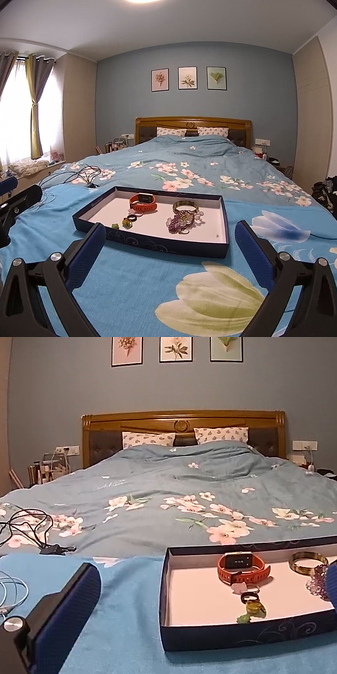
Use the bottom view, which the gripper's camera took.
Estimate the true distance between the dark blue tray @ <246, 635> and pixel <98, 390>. Around 255.0cm
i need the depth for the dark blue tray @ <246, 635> Around 23.7cm
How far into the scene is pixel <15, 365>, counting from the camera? Around 238.6cm
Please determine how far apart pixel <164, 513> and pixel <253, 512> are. Around 35.3cm
